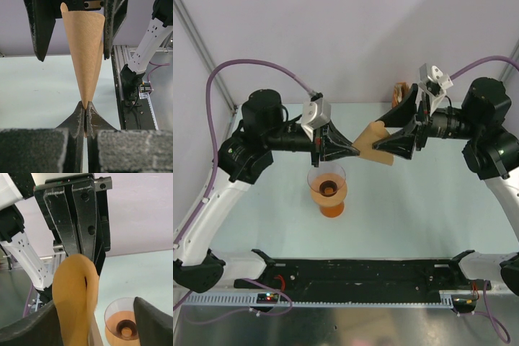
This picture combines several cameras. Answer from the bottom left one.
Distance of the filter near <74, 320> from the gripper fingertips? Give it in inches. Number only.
1.1
